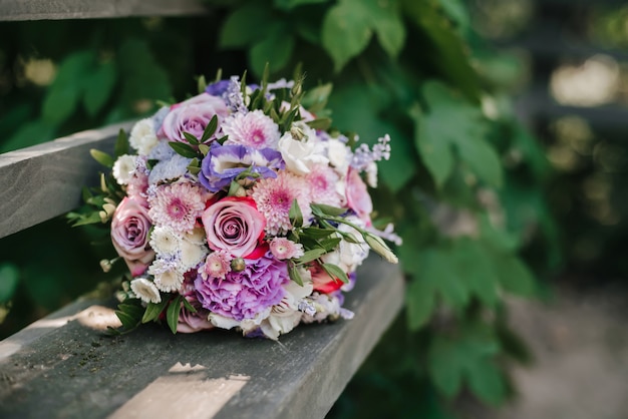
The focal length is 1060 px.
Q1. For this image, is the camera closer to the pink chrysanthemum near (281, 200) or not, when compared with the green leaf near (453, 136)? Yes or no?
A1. Yes.

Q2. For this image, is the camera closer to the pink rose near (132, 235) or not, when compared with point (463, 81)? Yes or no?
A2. Yes.

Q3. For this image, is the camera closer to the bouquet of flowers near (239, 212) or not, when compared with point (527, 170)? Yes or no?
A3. Yes.

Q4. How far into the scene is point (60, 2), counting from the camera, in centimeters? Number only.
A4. 93

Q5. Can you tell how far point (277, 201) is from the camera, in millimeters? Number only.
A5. 865

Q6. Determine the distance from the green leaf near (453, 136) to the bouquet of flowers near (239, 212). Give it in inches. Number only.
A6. 14

